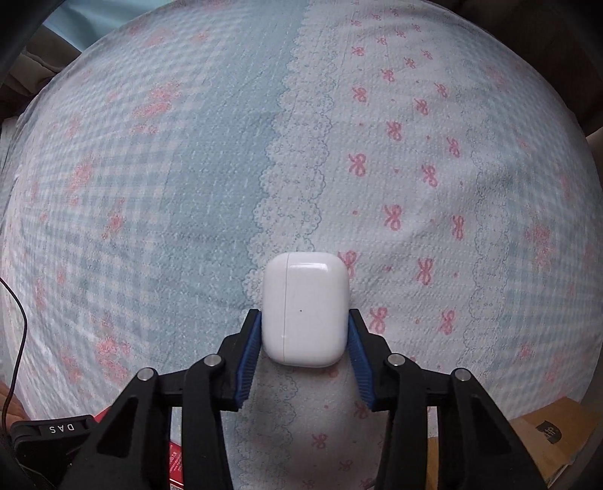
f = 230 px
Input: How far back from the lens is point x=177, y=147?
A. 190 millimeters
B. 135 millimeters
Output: B
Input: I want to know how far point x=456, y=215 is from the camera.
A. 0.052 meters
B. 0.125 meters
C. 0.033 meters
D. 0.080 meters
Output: B
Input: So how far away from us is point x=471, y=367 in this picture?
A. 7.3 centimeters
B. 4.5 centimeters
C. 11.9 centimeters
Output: C
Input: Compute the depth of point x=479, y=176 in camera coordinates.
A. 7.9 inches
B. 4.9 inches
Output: B
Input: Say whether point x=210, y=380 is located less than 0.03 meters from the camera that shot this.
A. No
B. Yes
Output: A
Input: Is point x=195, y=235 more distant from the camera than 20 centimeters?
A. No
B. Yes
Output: A
